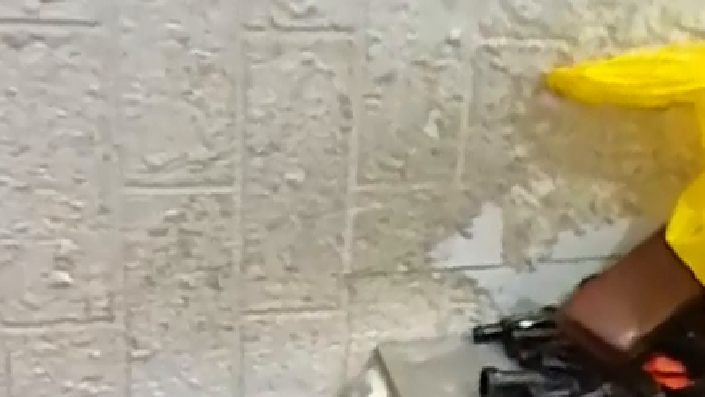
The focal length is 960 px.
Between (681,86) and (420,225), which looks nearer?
(681,86)

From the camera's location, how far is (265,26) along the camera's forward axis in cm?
62.7

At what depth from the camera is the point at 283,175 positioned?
0.662 meters

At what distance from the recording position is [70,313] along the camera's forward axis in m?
0.678

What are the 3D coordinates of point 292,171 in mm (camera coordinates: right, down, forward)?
(-40, -18, 668)

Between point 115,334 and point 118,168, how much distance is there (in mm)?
121

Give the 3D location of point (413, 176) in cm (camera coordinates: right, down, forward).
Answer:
(4.4, -1.5, 68.8)

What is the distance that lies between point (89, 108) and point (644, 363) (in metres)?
0.406

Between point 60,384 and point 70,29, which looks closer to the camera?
point 70,29

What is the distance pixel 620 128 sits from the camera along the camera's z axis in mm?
683

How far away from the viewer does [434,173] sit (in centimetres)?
69.0

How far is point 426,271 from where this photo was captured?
711 millimetres

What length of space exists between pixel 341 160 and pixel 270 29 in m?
0.101

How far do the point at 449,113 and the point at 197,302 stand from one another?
0.222 metres

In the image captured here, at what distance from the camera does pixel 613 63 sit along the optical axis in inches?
24.29

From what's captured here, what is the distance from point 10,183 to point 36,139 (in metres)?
0.033

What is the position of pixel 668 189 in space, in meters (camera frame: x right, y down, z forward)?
(0.239, -0.007, 0.713)

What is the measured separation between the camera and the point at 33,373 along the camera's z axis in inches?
27.09

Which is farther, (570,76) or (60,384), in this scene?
(60,384)

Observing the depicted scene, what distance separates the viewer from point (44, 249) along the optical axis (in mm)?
660

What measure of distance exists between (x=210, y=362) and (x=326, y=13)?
267mm
